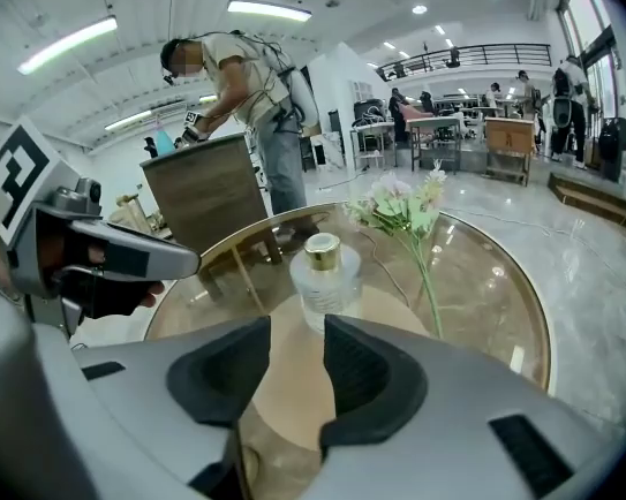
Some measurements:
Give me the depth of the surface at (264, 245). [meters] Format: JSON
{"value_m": 0.48}
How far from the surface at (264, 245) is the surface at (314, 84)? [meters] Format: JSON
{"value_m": 4.28}
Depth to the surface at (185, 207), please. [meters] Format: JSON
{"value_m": 0.60}
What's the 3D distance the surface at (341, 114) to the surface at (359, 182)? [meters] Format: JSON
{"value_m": 1.74}
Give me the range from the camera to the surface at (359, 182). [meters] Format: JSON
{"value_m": 2.15}
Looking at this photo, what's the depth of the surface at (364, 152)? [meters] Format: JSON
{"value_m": 2.85}
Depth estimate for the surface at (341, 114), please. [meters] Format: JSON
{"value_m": 2.69}
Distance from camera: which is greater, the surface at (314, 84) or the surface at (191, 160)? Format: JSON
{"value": "surface at (314, 84)"}
